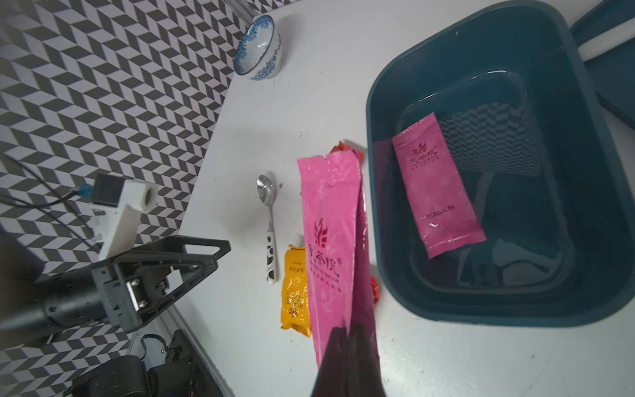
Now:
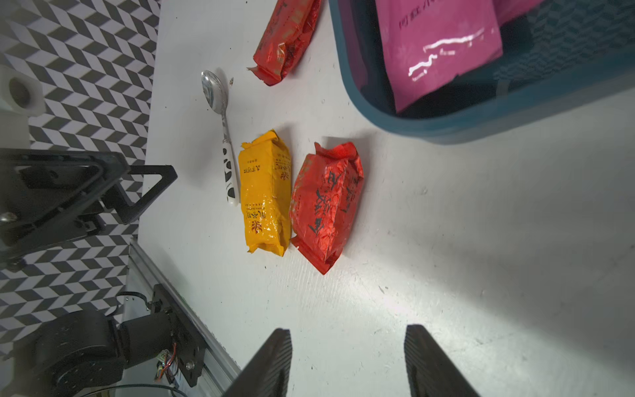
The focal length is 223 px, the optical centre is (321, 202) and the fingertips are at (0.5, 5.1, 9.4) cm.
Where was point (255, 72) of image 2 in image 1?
[301, 186]
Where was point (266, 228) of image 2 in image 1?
[301, 314]
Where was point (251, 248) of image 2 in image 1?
[284, 325]
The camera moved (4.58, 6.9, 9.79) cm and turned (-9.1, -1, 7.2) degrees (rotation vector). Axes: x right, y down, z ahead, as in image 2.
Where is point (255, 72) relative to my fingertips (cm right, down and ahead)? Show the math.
Match in image 1: (301, 186)
Lens distortion: small, but non-square pixels can throw off triangulation
Depth ≈ 22.8 cm
Right of the camera ≈ -6.8 cm
Down from the camera ≈ -12.4 cm
From the fingertips = (right, down, depth) − fingertips = (-6.8, -12.4, 22.8) − (0.5, 5.1, 9.4) = (-7.3, -17.5, 13.4) cm
Between the fingers? no
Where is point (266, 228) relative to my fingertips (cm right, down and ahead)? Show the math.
Match in image 1: (301, 314)
Lens distortion: small
With the camera's turn undone = (301, 314) rotated by (9.1, 1, -7.2) degrees = (317, 274)
Shift in x = 317 − 266 = 51 px
Pixels from centre = 317 − 321 = -4 px
Depth = (focal length × move right − pixels from centre × move ahead) / shift = (223 × 4.58 − (-4) × 9.79) / 51 = (1021.34 − (-39.16)) / 51 = 1060.5 / 51 = 20.8 cm
Right of the camera = (x − centre x) × depth / focal length = (266 − 321) × 20.8 / 223 = -5.1 cm
Down from the camera = (y − centre y) × depth / focal length = (228 − 202) × 20.8 / 223 = 2.4 cm
From the fingertips = (right, down, depth) − fingertips = (-5.1, 2.4, 20.8) − (0.5, 5.1, 9.4) = (-5.6, -2.7, 11.4) cm
Between the fingers? no
